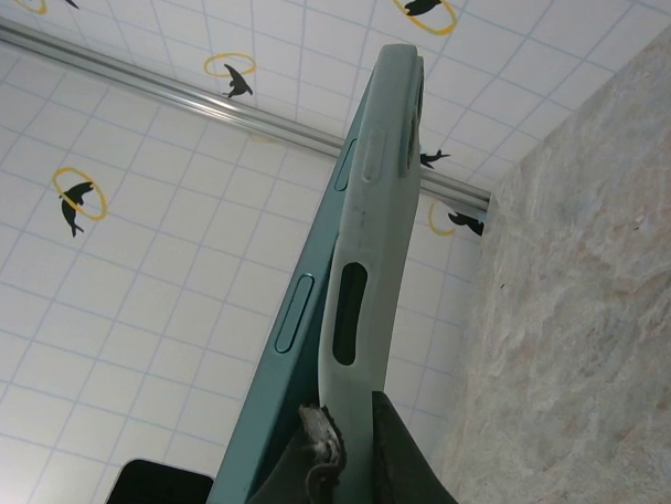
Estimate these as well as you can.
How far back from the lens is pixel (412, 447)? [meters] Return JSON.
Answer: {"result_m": 0.068}
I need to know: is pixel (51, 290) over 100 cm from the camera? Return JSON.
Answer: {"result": false}
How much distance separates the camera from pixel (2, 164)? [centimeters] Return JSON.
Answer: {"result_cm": 71.5}
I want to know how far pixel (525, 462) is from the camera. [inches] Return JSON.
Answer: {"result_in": 15.7}
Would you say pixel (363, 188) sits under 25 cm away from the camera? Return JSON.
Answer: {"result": true}
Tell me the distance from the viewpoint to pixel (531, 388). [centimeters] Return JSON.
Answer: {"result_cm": 43.3}
